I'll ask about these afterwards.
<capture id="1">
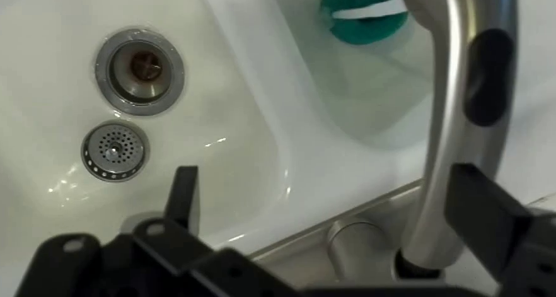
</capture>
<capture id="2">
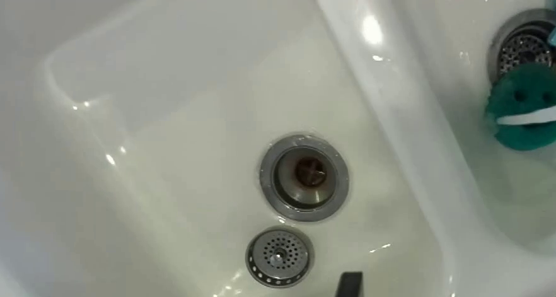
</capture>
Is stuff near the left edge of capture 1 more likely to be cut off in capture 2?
no

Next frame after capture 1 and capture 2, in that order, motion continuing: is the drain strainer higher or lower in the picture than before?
lower

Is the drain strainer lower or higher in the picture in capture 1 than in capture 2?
higher

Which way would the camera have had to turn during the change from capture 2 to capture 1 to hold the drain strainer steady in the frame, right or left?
left

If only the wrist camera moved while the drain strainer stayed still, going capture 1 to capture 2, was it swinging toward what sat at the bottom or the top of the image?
the top

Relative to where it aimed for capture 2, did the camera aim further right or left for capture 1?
right

